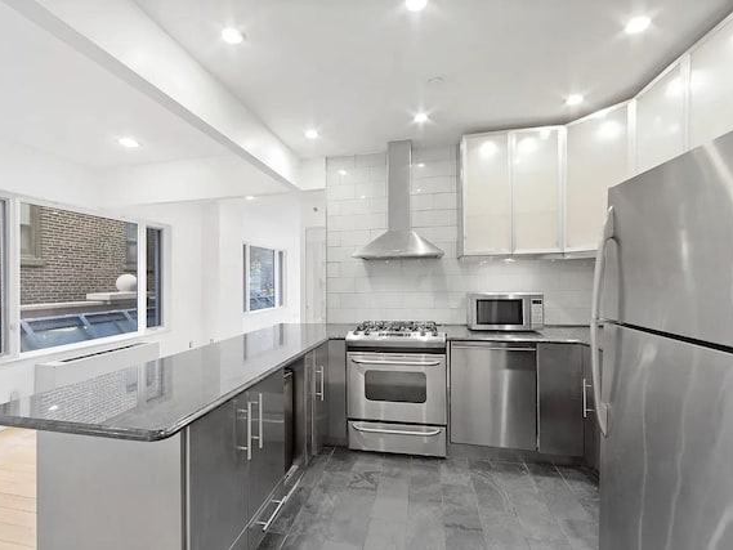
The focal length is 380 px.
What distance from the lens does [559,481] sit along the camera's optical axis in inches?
101

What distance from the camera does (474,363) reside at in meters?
2.84

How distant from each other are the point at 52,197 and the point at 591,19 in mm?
4861

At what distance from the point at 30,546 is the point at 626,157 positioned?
13.9ft

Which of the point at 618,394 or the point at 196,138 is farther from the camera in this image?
the point at 196,138

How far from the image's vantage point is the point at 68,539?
130 centimetres

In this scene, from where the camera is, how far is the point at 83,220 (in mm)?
4447

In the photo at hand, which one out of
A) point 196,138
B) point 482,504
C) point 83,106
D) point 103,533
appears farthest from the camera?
point 196,138

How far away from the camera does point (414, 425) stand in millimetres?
2897

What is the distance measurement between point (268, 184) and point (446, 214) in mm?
1827

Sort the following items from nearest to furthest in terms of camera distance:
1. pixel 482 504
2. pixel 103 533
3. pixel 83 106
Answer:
pixel 103 533 < pixel 482 504 < pixel 83 106

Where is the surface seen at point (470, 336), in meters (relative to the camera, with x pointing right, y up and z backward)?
(0.80, -0.47, -2.89)

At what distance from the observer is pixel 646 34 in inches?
78.1

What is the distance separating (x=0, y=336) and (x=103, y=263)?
1.33 m

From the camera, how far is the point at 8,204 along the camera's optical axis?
144 inches

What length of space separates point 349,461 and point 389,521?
0.77 m

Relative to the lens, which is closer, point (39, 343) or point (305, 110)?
point (305, 110)

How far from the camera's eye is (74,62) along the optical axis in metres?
2.22

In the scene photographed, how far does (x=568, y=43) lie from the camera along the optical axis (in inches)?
81.1

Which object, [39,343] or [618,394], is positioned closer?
[618,394]

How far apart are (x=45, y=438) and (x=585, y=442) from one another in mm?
3070

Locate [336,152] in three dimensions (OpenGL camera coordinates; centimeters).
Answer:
(-29, 120, -371)

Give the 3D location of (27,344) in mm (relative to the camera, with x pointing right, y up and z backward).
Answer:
(-3410, -700, -3789)
